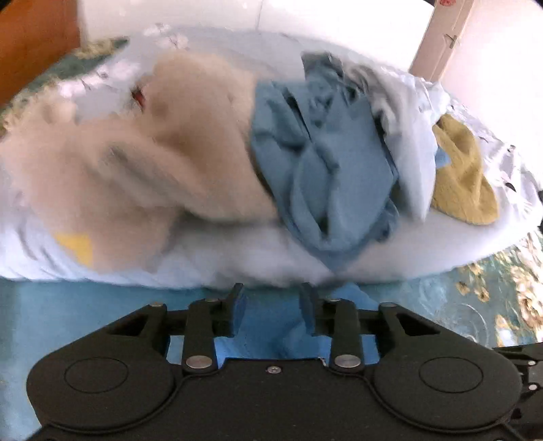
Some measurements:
Prompt: Along the viewing direction, how far away is the spot at pixel x=306, y=274? Tell me briefly.
Response: Looks like 0.246 m.

Prompt: Give me the direct distance from the spot at pixel x=131, y=309 to the spot at pixel x=371, y=320. Tell me briefly.
Response: approx 0.236 m

Prompt: Depth estimate for the spot at pixel x=118, y=221, please. Tell me briefly.
Response: Maybe 0.161 m.

